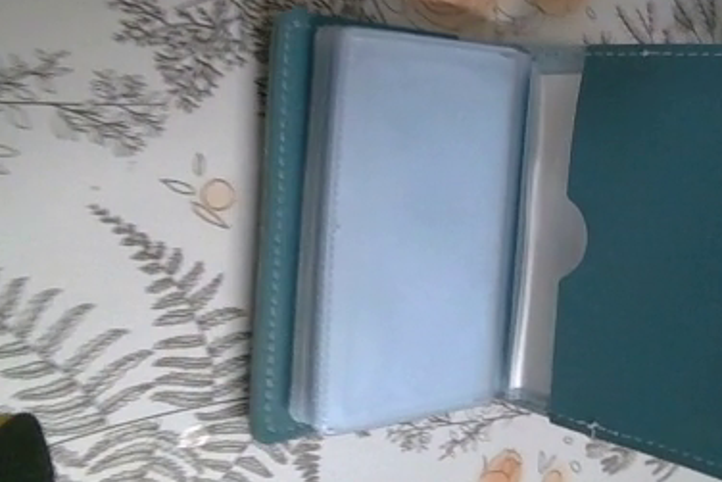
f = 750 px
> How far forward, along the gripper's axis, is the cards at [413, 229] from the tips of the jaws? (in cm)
9.3
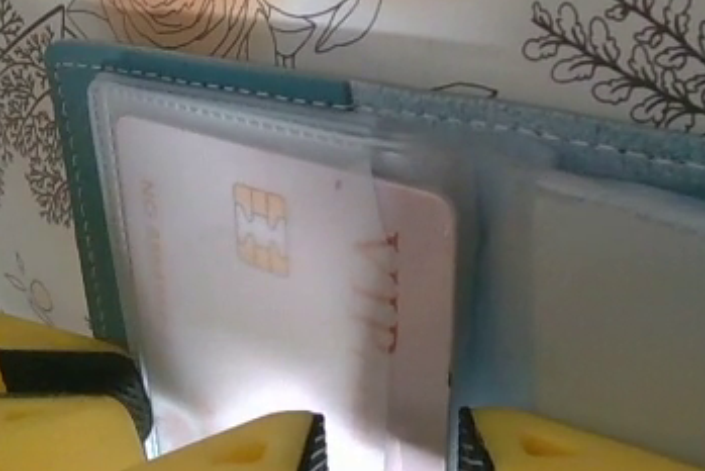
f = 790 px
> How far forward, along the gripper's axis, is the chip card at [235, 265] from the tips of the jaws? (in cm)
1.9
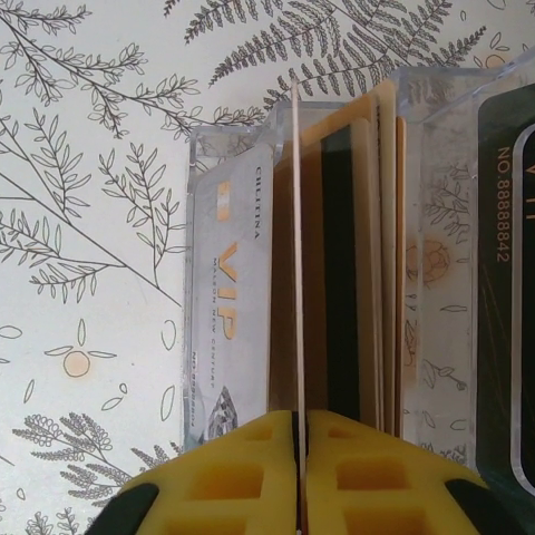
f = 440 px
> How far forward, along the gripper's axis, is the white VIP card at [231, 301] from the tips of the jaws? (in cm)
3.4
